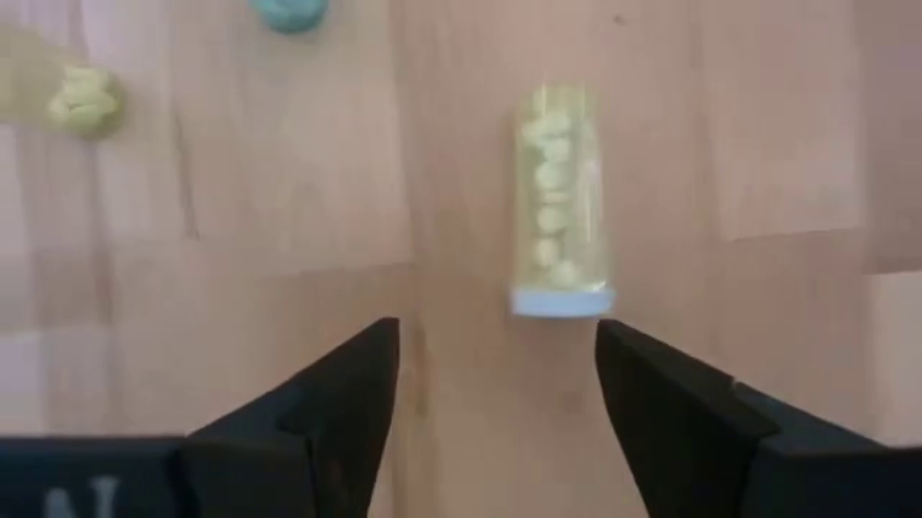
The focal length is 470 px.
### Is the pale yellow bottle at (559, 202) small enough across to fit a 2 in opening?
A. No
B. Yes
B

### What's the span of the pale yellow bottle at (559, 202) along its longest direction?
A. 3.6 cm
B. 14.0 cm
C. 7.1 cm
C

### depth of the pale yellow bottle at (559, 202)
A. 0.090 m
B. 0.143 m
B

